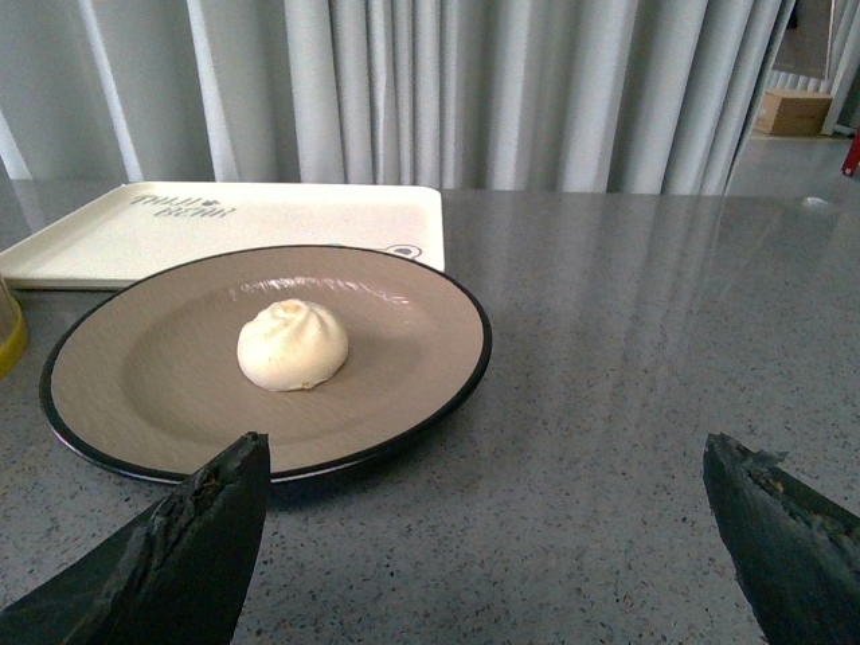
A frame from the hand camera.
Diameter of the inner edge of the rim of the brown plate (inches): 8
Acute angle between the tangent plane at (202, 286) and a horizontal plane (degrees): 31
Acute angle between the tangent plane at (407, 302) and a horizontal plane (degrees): 31
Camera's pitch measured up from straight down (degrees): 61
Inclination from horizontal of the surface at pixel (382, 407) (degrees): 26
